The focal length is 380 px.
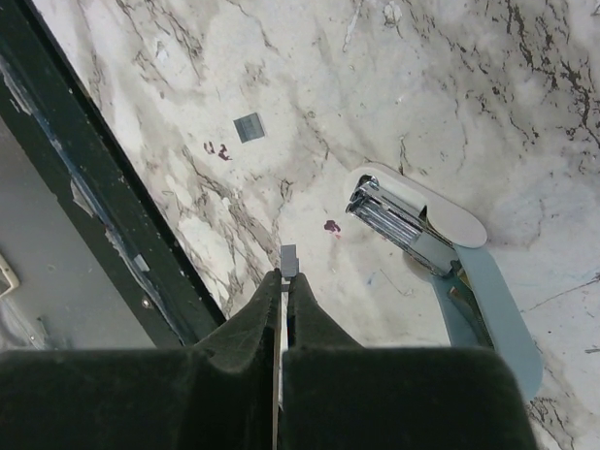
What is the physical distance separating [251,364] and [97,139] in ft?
0.972

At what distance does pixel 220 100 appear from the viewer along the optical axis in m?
0.213

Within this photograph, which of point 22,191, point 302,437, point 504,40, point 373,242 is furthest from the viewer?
point 22,191

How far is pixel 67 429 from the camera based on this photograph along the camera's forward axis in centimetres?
3.0

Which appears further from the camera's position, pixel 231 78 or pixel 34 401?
pixel 231 78

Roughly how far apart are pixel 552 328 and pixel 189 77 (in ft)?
0.738

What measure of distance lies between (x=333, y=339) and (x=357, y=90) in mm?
123

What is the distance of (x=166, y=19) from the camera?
0.683 ft

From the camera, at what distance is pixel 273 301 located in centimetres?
10.8

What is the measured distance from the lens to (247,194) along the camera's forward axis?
0.234 metres

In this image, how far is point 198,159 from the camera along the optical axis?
0.243 metres

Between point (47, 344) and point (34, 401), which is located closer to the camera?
point (34, 401)

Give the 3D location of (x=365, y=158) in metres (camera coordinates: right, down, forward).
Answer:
(0.031, -0.032, 0.181)

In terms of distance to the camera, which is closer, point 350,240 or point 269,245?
point 350,240

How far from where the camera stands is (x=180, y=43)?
0.688ft

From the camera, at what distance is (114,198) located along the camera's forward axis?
32.2 centimetres

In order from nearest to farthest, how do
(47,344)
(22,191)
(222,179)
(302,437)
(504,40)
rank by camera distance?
(302,437) → (504,40) → (222,179) → (22,191) → (47,344)

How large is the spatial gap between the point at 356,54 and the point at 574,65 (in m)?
0.079

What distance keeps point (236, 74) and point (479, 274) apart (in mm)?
151

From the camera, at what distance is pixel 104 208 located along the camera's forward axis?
33.7cm

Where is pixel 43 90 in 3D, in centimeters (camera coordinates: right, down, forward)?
(-20.7, -10.8, 30.7)

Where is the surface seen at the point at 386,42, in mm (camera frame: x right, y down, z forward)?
(35, -74, 153)

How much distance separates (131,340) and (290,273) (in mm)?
365
